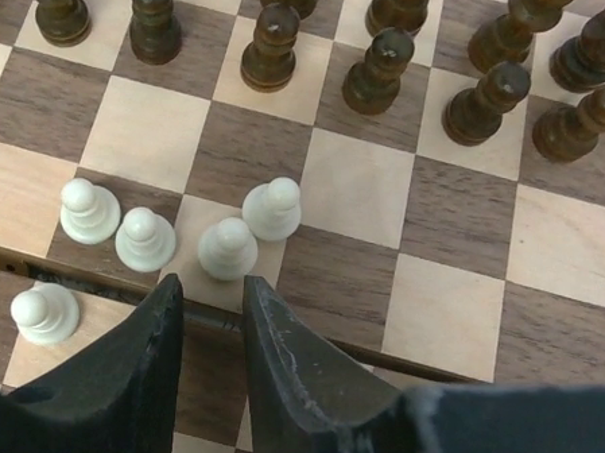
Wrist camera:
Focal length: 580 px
closest to fingertips between the cream-white pawn located at (42,309) and the board located at (499,266)	cream-white pawn
the white pawn located at (272,210) left/right of gripper	right
the white pawn located at (272,210) depth from viewpoint (centimetres)	15
